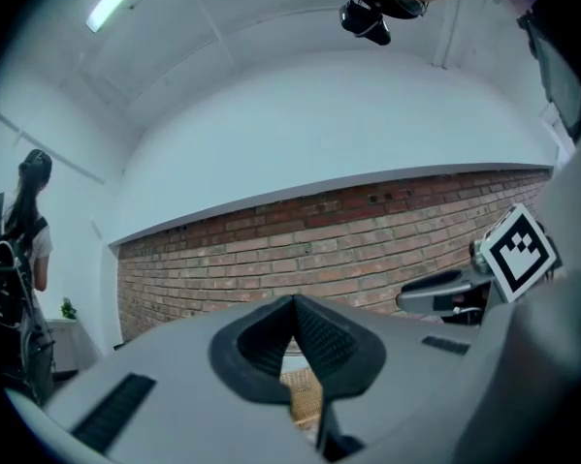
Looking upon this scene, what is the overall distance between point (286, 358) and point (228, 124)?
4.163 feet

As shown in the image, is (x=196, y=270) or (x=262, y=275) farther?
(x=196, y=270)

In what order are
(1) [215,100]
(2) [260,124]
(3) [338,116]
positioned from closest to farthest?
1. (3) [338,116]
2. (2) [260,124]
3. (1) [215,100]

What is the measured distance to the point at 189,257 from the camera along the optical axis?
740mm

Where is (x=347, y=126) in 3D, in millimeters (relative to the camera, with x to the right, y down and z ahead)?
(261, -479, 546)

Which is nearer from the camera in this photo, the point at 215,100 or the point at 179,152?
the point at 179,152

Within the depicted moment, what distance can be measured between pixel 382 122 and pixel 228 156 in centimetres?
77.5

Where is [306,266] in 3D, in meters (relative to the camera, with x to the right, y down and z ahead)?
(0.067, 0.144, 0.591)

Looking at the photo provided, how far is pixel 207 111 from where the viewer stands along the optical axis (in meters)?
0.872

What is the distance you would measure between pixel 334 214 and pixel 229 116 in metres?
0.917

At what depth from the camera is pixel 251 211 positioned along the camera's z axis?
0.712m

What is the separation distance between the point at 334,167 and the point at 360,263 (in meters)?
0.394

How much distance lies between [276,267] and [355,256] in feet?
1.079

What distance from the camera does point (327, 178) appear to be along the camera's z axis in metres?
0.512

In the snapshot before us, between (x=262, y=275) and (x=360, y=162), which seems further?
(x=262, y=275)

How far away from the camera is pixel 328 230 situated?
607 mm

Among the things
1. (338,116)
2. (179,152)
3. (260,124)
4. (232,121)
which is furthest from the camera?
(179,152)

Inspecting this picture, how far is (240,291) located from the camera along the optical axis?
24.71 inches

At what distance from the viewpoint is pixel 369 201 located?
59.4cm

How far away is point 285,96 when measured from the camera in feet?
2.273

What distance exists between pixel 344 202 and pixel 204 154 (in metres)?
0.819

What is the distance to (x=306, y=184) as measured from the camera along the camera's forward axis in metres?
0.529

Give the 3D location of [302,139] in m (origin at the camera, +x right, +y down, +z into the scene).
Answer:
(0.052, -0.415, 0.580)
